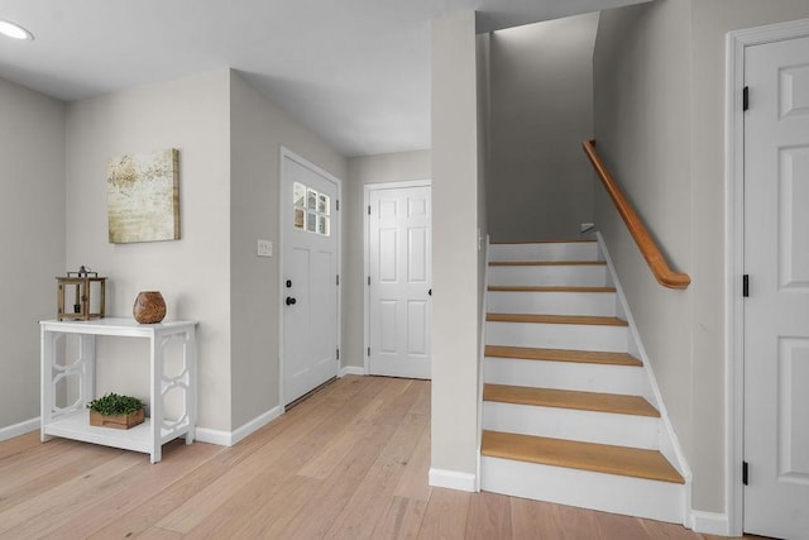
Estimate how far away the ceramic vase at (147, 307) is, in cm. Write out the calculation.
Edge pixels: (132, 307), (166, 307)
Real span ≈ 20.3 cm
Span in pixels = 166 - 132 = 34 px
Focal length ≈ 360 px
Depth = focal length * real span / span in pixels = 360 * 20.3 / 34 = 214.9 cm
